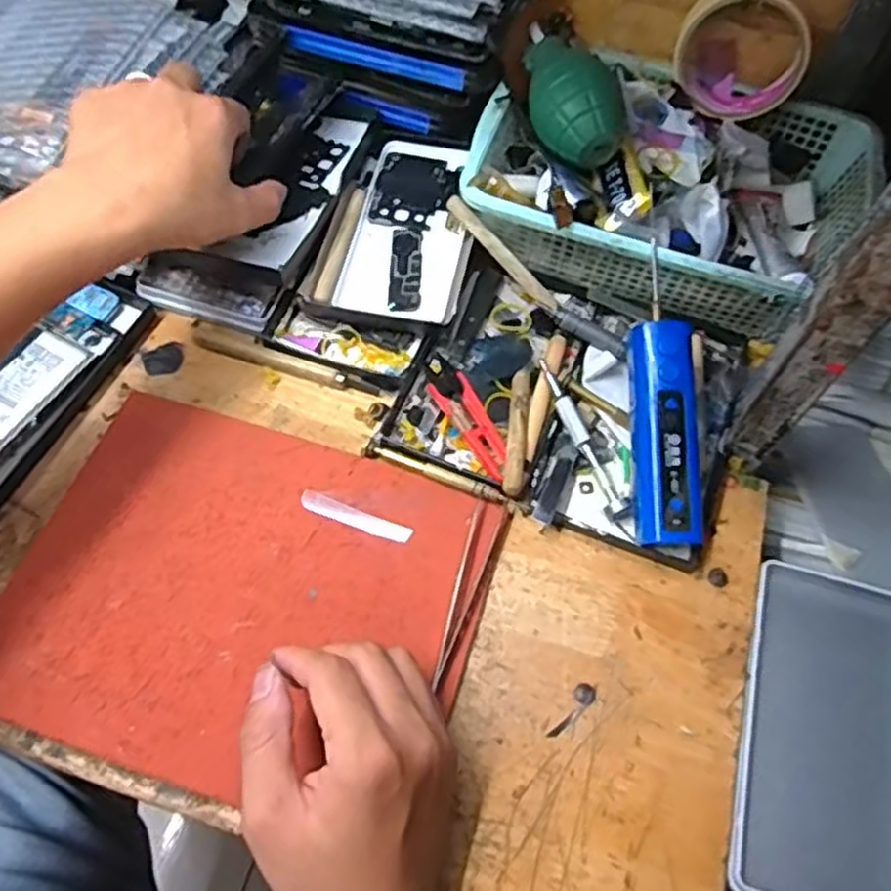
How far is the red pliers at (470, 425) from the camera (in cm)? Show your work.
Edge pixels: (429, 360), (504, 464)
True span across the view ≈ 8.0 cm
Span in pixels = √((504 − 429)² + (464 − 360)²) = 128 px
Focal length ≈ 750 px
Depth = focal length × true span ÷ span in pixels = 750 × 8.0 ÷ 128 = 46.9 cm
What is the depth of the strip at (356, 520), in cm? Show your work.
Edge pixels: (301, 497), (409, 539)
True span across the view ≈ 6.9 cm
Span in pixels = √((409 − 301)² + (539 − 497)²) = 116 px
Depth = focal length × true span ÷ span in pixels = 750 × 6.9 ÷ 116 = 44.6 cm
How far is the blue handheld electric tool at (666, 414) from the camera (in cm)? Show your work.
Edge pixels: (656, 246), (667, 546)
True span across the view ≈ 17.5 cm
Span in pixels = √((667 − 656)² + (546 − 246)²) = 300 px
Depth = focal length × true span ÷ span in pixels = 750 × 17.5 ÷ 300 = 43.8 cm
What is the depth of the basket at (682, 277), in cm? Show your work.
Edge pixels: (473, 136), (850, 237)
True span across the view ≈ 27.7 cm
Span in pixels = √((850 − 473)² + (237 − 136)²) = 390 px
Depth = focal length × true span ÷ span in pixels = 750 × 27.7 ÷ 390 = 53.3 cm
